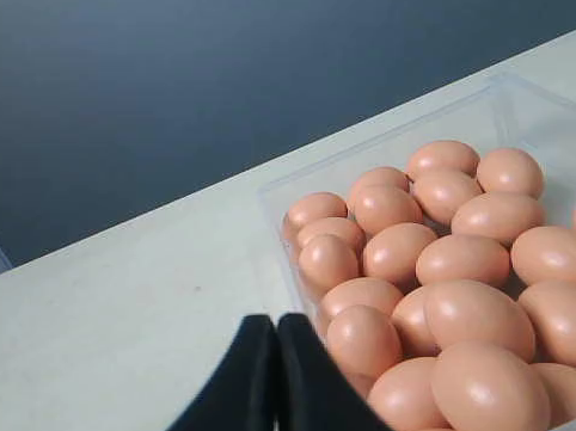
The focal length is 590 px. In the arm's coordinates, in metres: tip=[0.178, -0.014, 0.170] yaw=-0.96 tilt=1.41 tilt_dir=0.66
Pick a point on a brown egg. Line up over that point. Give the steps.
Brown egg: pixel (489, 393)
Spot straight below the gripper: below the image
Error right in the image: about 0.056 m
Error up in the image: about 0.091 m
Image right, in the arm's axes = (cos(yaw), sin(yaw)) = (cos(-0.96), sin(-0.96)) = (0.574, -0.819)
Image up, in the arm's axes = (-sin(yaw), cos(yaw)) = (0.819, 0.574)
Move = error right * image right + error up * image up = 0.056 * (0.574, -0.819) + 0.091 * (0.819, 0.574) = (0.107, 0.006) m
Target = tip + move = (0.178, -0.014) + (0.107, 0.006) = (0.285, -0.008) m
Length of the move = sqrt(0.107^2 + 0.006^2) = 0.107 m
Lined up before the move (within 0.02 m)? 0.107 >= 0.02, so no
